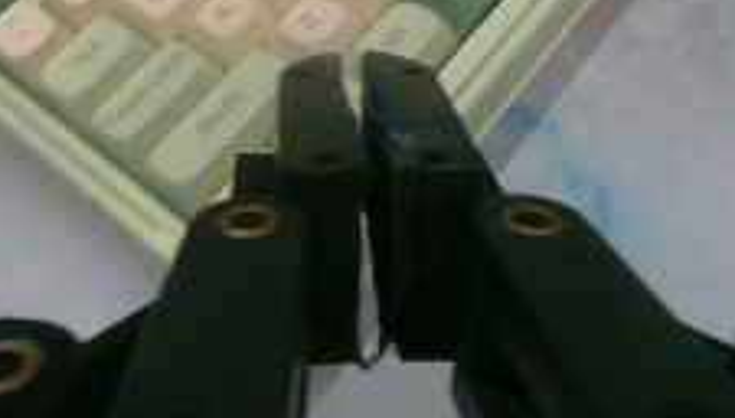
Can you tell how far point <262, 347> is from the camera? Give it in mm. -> 61 millimetres
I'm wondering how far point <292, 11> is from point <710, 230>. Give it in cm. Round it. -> 10 centimetres
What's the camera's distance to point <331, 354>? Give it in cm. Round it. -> 9 centimetres
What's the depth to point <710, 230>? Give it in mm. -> 158 millimetres
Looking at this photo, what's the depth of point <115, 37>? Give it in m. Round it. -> 0.16 metres
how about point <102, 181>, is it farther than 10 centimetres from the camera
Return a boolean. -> True
